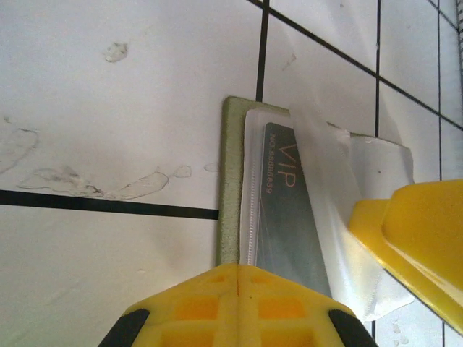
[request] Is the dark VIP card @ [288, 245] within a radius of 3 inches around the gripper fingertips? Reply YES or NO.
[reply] YES.
